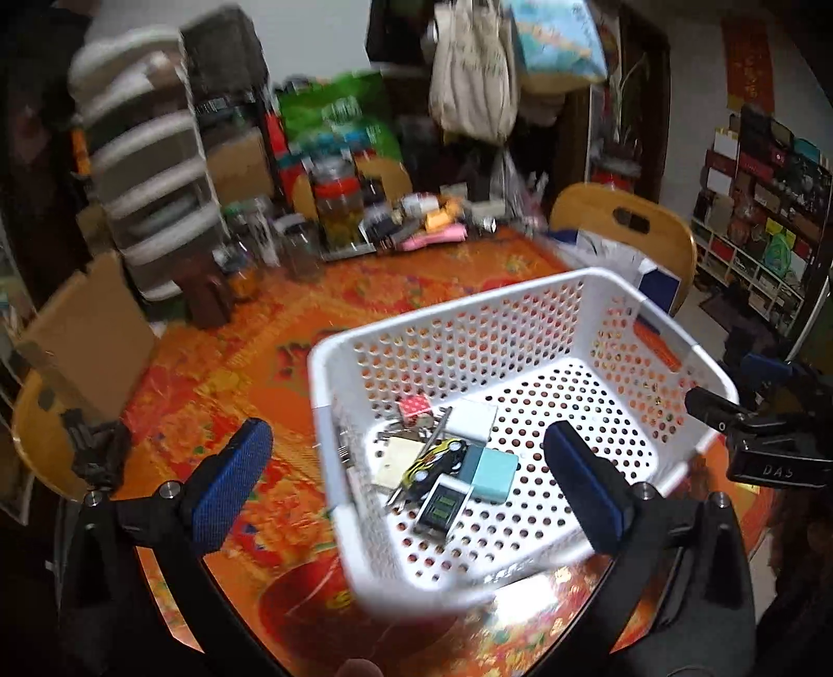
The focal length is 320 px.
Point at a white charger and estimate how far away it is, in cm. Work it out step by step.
Location: (472, 421)
Edges: (450, 412), (492, 424)
Apparent size = √((492 − 450)² + (424 − 412)²) = 44 px
True size ≈ 4.2 cm
Depth = focal length × true size ÷ apparent size = 320 × 4.2 ÷ 44 = 30.5 cm
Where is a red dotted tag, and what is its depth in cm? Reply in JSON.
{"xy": [414, 406], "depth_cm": 30.4}
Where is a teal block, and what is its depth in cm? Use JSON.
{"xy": [492, 475], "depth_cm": 24.1}
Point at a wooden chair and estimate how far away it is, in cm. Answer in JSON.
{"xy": [625, 229], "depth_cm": 63.1}
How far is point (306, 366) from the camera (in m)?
0.418
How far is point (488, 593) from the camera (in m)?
0.113
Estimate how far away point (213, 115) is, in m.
0.669
